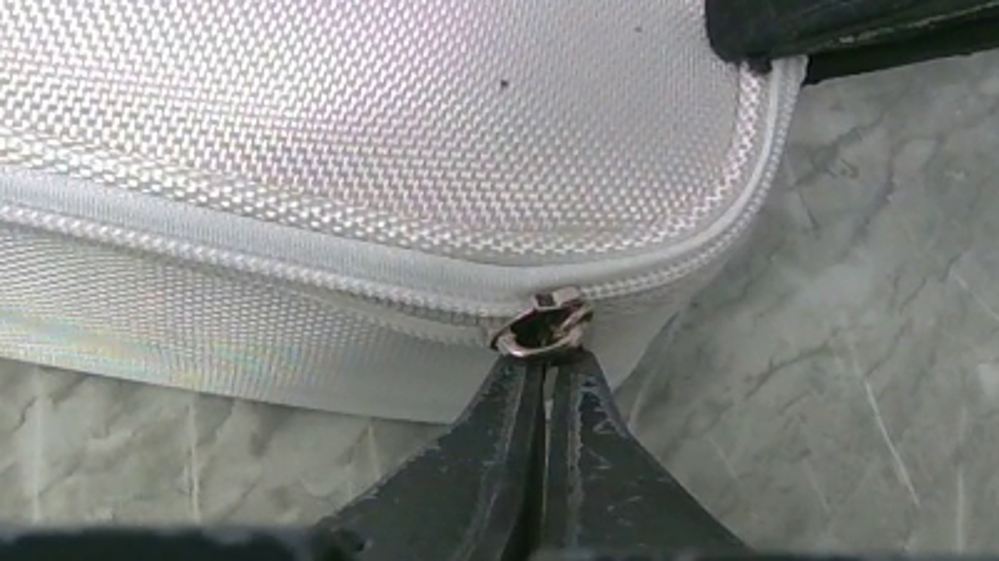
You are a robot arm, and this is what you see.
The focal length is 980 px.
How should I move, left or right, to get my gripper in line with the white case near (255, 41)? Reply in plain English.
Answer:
Going by the photo, left.
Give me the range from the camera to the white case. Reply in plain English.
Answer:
132 mm from the camera.
